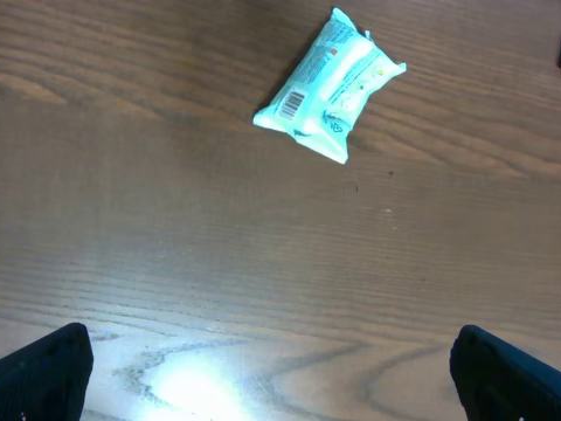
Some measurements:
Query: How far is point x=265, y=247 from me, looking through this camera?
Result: 13.3 inches
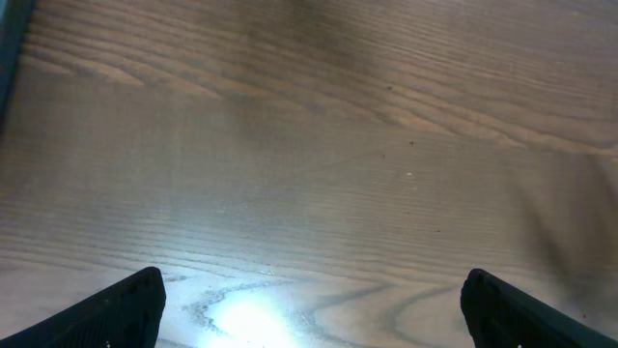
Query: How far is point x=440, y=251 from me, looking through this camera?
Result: 14.6 inches
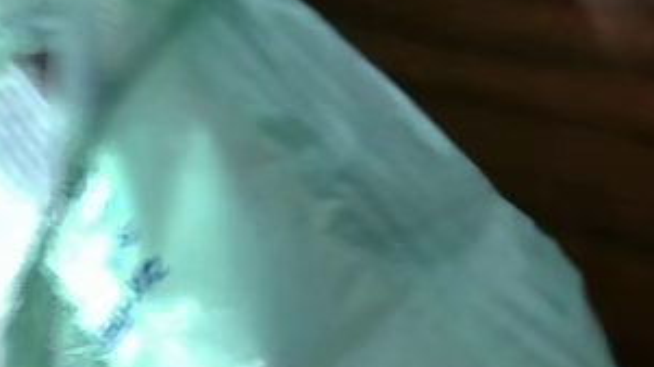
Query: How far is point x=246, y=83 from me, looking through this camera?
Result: 2.8 inches
